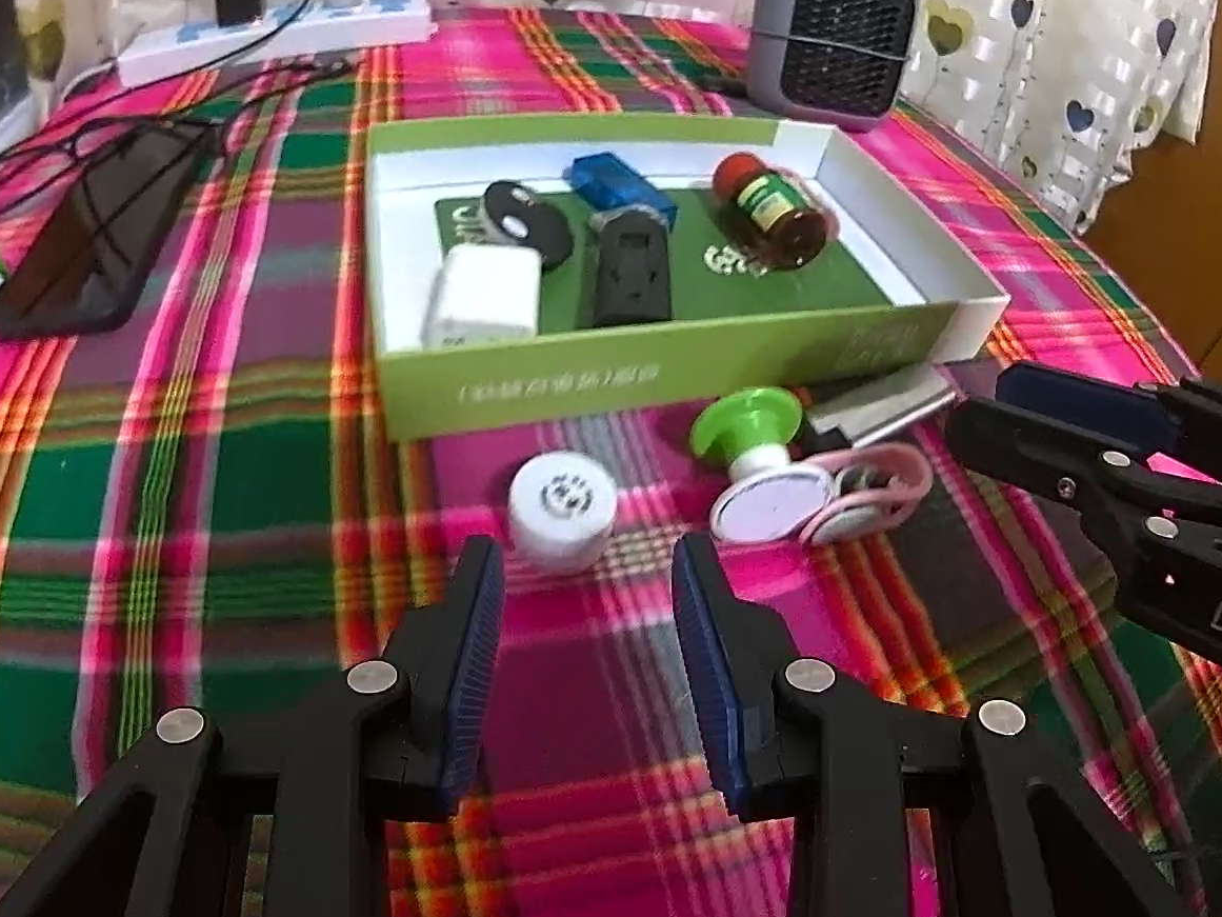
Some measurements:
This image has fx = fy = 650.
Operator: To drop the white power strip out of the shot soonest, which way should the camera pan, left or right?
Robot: right
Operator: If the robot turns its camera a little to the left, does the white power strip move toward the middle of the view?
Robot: yes
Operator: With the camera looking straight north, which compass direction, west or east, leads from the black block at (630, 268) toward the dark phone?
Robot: west
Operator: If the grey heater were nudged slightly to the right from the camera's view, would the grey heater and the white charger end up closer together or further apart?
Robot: further apart
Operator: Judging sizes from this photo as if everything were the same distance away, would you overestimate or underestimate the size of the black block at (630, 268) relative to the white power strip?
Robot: overestimate
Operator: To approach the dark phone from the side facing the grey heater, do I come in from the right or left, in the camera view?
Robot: right
